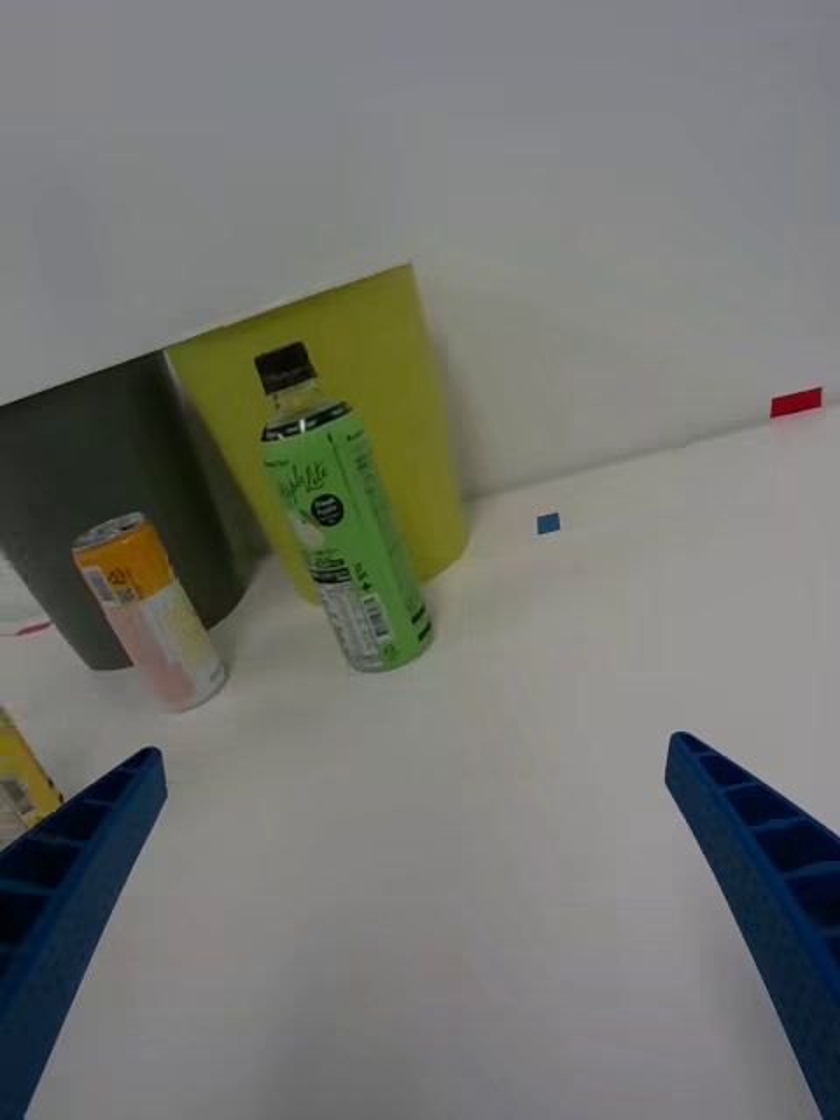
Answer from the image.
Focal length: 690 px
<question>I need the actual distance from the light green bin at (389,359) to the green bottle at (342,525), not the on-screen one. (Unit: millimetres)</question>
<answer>145 mm</answer>
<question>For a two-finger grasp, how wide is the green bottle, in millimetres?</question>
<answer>59 mm</answer>
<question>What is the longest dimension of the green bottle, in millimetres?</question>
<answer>203 mm</answer>
